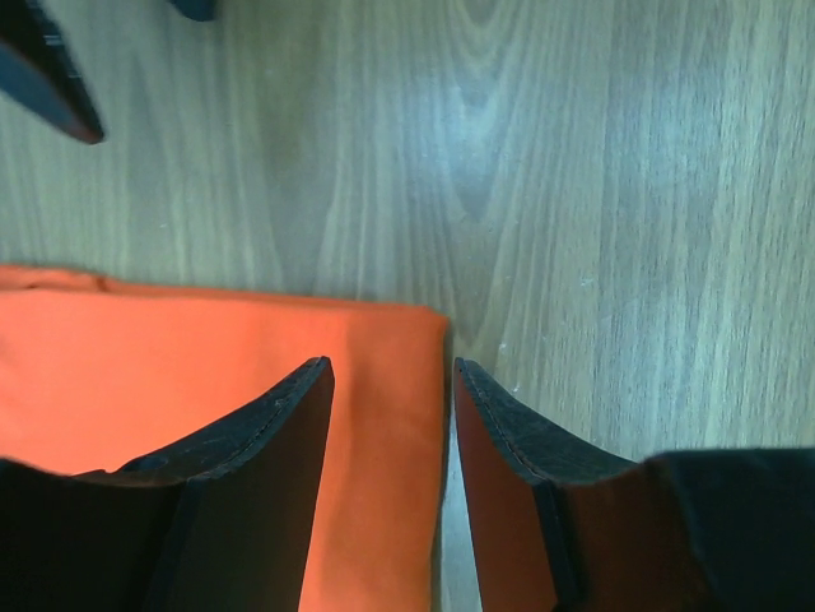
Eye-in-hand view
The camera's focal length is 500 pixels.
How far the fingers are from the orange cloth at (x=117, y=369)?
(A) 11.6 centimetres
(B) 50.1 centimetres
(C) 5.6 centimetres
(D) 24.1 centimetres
(A) 11.6 centimetres

